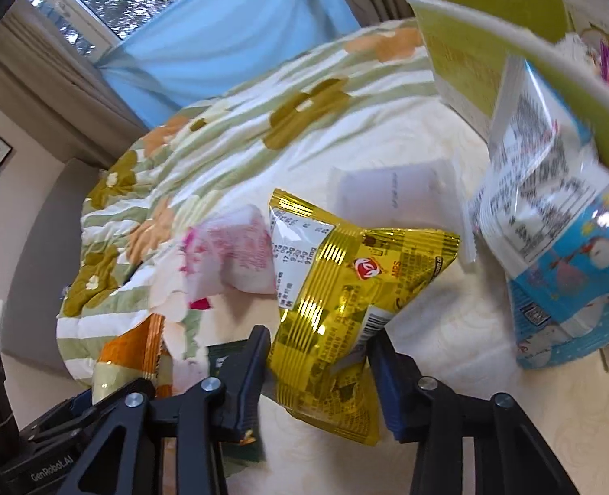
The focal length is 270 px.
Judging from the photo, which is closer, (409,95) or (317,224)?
(317,224)

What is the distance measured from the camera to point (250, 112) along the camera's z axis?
0.82 meters

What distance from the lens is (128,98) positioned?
3.818ft

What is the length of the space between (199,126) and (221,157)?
257mm

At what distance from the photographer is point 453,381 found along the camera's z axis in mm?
137

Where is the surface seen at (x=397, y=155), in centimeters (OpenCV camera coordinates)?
(9.1, -9.3, 24.2)

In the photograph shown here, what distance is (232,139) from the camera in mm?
820

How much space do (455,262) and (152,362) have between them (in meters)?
0.22

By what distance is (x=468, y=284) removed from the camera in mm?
161

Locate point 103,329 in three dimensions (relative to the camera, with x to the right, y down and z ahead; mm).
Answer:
(-679, 258, 674)

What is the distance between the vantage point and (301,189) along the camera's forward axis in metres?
0.28

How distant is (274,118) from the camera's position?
0.74 metres

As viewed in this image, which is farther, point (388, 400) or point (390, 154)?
point (390, 154)

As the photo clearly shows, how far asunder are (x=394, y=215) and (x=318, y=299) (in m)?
0.10

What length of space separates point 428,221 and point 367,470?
0.18m

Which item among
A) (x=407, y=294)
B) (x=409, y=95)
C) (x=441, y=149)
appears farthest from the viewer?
(x=409, y=95)

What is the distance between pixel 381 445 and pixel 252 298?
169 mm

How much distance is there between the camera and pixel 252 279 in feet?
0.71

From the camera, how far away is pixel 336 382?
9.5 cm

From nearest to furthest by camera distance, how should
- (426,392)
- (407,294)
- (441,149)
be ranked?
(426,392)
(407,294)
(441,149)

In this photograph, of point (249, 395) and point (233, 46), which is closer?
point (249, 395)

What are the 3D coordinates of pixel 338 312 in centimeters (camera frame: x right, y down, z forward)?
(1.2, 2.3, 9.1)
